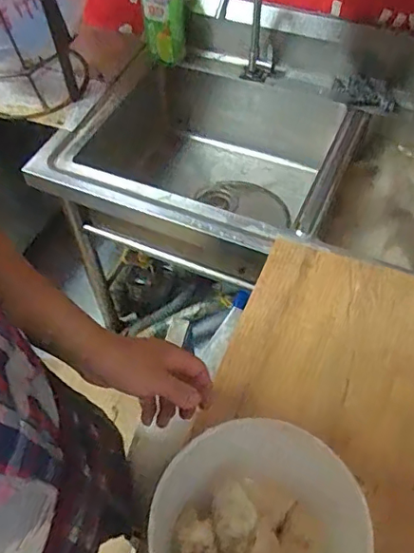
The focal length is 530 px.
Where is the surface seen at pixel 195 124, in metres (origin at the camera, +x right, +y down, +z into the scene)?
(-0.032, -0.402, 1.399)

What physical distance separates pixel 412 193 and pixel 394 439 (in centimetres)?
59.9

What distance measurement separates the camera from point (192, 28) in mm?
1285

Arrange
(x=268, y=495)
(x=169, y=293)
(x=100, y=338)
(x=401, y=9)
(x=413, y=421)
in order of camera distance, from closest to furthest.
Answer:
(x=100, y=338)
(x=268, y=495)
(x=413, y=421)
(x=401, y=9)
(x=169, y=293)

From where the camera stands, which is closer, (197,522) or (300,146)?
(197,522)

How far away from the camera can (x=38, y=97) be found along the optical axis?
1226 mm

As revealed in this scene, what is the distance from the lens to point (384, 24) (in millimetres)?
1088

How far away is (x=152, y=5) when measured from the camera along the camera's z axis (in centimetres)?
119.1

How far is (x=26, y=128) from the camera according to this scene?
3.964 ft

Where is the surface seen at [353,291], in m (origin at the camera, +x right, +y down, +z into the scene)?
(0.239, 0.023, 0.876)

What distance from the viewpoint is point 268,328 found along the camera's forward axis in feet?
2.769

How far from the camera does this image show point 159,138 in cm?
133.1

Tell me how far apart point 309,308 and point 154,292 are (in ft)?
2.736

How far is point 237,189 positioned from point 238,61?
30.4cm

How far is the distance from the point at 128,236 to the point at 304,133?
480mm

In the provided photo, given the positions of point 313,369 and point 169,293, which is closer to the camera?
point 313,369

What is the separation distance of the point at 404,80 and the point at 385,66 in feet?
0.175

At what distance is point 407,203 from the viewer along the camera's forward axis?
115.0cm

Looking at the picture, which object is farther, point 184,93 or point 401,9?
point 184,93

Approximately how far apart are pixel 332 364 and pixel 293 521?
9.92 inches

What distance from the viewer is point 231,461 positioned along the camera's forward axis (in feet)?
2.109

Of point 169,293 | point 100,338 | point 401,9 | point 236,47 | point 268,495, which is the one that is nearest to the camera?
point 100,338

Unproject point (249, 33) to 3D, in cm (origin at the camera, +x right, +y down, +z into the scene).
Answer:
(9.7, -55.6, 120.1)
